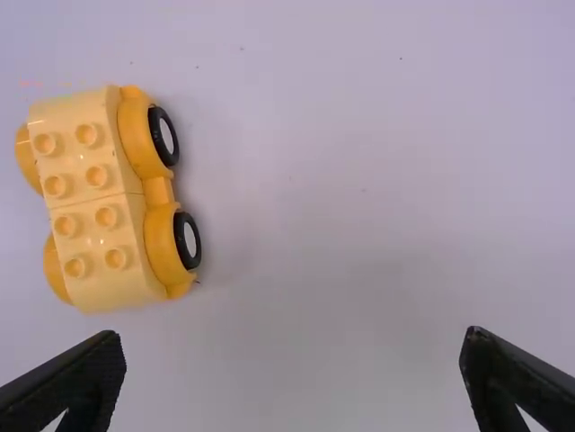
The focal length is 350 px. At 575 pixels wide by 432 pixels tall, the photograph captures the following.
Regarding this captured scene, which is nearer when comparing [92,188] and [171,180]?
[92,188]

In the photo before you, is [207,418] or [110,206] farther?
[207,418]

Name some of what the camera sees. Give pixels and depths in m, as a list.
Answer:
- car [100,202]: 0.135 m

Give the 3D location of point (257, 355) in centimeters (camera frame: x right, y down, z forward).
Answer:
(-1.6, 6.8, 17.8)

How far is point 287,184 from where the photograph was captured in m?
0.174

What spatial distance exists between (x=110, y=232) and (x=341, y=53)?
0.436ft

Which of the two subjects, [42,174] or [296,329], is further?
[296,329]

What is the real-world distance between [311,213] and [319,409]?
10.0cm

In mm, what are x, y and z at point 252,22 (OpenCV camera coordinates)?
(-17, -96, 170)

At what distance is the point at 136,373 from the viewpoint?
0.178 meters

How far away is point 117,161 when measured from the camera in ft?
0.440

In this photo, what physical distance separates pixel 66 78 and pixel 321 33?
4.99 inches

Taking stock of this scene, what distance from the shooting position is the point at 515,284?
0.178 meters

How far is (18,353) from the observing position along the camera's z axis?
0.582 ft

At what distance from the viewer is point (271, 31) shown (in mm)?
170

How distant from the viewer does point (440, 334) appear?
0.179 metres

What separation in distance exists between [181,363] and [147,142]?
0.361 feet

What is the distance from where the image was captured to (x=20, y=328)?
0.177 m
